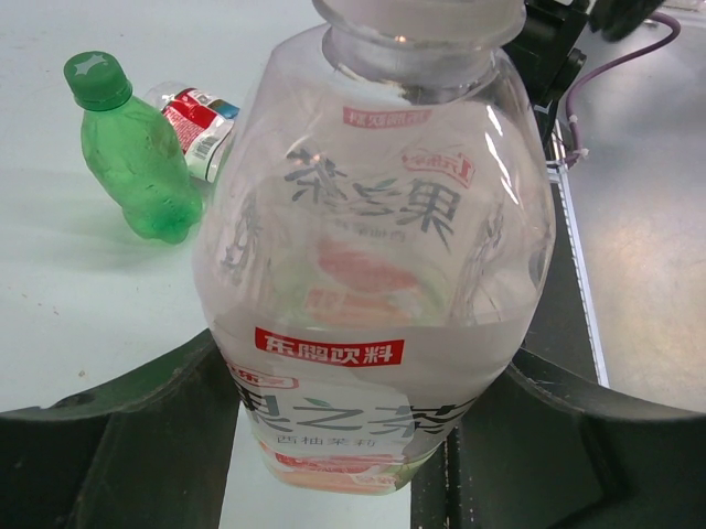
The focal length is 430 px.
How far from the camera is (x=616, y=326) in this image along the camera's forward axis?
37.0cm

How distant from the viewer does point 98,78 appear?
241mm

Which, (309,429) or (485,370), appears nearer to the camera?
(485,370)

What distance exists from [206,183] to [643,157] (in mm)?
460

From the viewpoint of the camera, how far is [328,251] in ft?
0.279

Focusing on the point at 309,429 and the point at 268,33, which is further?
the point at 268,33

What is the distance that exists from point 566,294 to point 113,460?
384 millimetres

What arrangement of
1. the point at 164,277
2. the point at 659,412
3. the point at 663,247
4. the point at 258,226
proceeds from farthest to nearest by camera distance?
the point at 663,247 → the point at 164,277 → the point at 258,226 → the point at 659,412

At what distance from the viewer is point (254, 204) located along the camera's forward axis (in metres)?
0.091

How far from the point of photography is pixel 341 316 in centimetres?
7.9

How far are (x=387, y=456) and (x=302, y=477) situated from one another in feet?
0.136

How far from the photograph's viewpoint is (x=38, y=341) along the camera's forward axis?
0.325 meters

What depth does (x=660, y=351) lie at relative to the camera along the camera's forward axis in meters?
0.364

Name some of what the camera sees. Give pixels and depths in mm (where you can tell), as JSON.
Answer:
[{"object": "slim bottle", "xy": [199, 116], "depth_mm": 380}, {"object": "green bottle", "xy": [149, 176], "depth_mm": 292}, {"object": "wide bottle", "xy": [375, 254]}]

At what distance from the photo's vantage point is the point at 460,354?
87 mm

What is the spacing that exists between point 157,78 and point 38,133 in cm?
12.8

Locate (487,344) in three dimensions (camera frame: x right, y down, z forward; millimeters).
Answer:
(27, 16, 90)

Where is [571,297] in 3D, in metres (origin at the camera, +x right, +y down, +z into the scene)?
(0.190, 0.026, 0.378)
